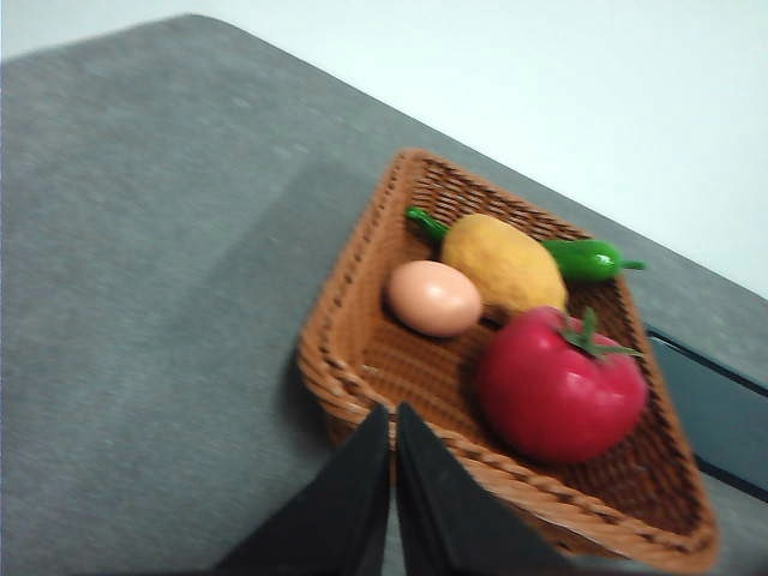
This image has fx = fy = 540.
Q: Someone says the glossy red tomato at column 559, row 387 is farther from the camera than the green pepper at column 586, row 258. Are they right? Format: JSON
A: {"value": "no"}
Q: Leaving out the nearer of the green pepper at column 586, row 258 and the glossy red tomato at column 559, row 387 to the camera, is the green pepper at column 586, row 258 the one left? Format: JSON
A: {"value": "yes"}
Q: Of the two ends of the x-interval covering the green pepper at column 586, row 258 and the egg at column 435, row 298, which, right or left, is set by the egg at column 435, row 298? Format: JSON
A: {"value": "left"}
